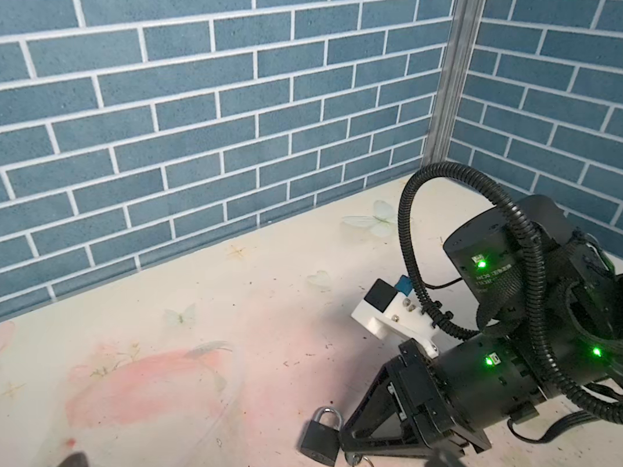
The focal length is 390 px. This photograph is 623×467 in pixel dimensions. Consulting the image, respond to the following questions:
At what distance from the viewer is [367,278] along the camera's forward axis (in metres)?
0.561

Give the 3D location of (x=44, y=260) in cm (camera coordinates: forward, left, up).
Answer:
(48.2, 36.4, -3.4)

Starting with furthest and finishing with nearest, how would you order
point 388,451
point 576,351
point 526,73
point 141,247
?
point 526,73 > point 141,247 > point 388,451 > point 576,351

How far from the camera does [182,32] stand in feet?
1.546

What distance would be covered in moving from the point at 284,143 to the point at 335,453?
17.33 inches

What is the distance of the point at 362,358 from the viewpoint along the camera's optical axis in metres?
0.449

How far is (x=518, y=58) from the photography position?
72.4 cm

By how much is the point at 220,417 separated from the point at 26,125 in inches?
14.69

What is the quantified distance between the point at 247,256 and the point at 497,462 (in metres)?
0.372

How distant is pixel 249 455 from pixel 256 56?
1.530 ft

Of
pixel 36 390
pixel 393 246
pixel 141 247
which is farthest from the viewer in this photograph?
pixel 393 246

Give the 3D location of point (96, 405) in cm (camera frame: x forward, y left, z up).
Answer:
(37.2, 22.3, -16.7)

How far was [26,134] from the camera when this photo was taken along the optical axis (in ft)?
1.344

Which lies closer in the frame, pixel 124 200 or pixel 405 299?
pixel 405 299

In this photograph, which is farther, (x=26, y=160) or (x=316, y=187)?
(x=316, y=187)

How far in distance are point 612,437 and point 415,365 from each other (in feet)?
0.773

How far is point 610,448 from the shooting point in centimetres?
39.4

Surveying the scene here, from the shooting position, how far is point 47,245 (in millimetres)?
477

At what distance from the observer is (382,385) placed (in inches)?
13.49

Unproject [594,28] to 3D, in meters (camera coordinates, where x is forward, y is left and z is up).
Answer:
(0.636, -0.398, 0.274)

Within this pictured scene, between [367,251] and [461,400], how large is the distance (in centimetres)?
31.9

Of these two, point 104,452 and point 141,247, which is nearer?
point 104,452

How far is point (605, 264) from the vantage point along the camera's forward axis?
0.294 metres
